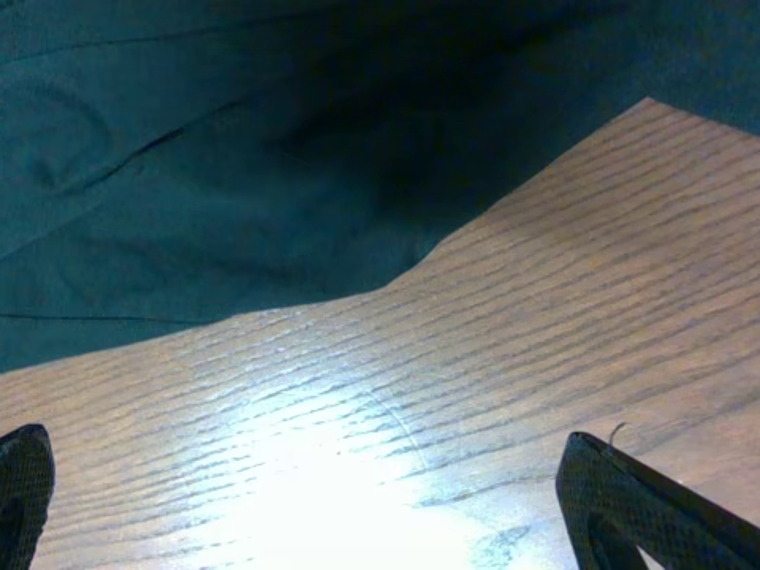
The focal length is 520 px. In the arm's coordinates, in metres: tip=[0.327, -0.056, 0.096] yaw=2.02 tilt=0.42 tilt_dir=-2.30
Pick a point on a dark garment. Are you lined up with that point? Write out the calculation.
Dark garment: at (129, 168)
Spot straight below the gripper: (352, 360)
Error right in the picture ≈ -0.091 m
Error up in the picture ≈ 0.075 m
Picture right, in the arm's axes = (cos(yaw), sin(yaw)) = (cos(2.02), sin(2.02)) = (-0.434, 0.901)
Picture up, in the arm's axes = (-sin(yaw), cos(yaw)) = (-0.901, -0.434)
Move = error right × picture right + error up × picture up = -0.091 × (-0.434, 0.901) + 0.075 × (-0.901, -0.434) = (-0.028, -0.115) m
Target = tip + move = (0.327, -0.056) + (-0.028, -0.115) = (0.299, -0.171) m
Length of the move = √((-0.028)² + (-0.115)²) = 0.118 m
Lined up (within 0.02 m)? 0.118 ≥ 0.02, so no
